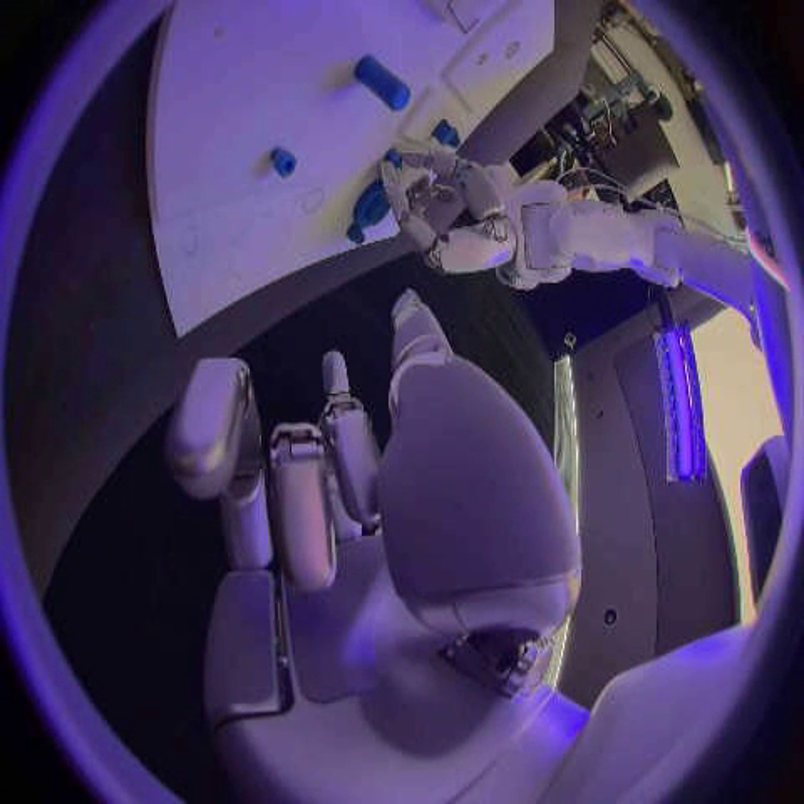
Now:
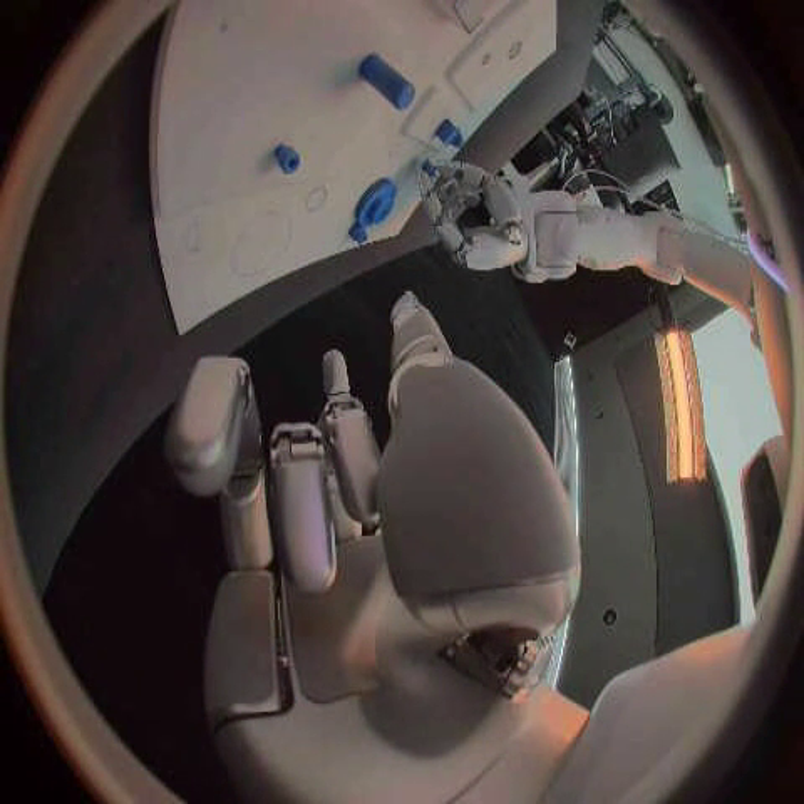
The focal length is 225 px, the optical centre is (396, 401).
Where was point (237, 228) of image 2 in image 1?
[234, 231]
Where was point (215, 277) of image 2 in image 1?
[213, 279]
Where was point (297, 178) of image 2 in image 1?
[294, 180]
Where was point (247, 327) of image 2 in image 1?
[246, 328]
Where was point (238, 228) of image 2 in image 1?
[236, 231]
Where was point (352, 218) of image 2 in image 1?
[350, 219]
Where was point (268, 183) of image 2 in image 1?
[265, 186]
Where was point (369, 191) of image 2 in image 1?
[366, 192]
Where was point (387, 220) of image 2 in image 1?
[386, 220]
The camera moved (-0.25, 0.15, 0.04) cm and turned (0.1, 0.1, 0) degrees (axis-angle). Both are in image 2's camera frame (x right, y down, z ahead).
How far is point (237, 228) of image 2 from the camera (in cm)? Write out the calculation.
Same point in image 1: (234, 231)
Lens distortion: too large to triangulate
Estimated depth ≈ 12.5 cm
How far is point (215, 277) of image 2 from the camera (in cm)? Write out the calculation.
Same point in image 1: (213, 279)
Lens distortion: too large to triangulate
Estimated depth ≈ 14.1 cm
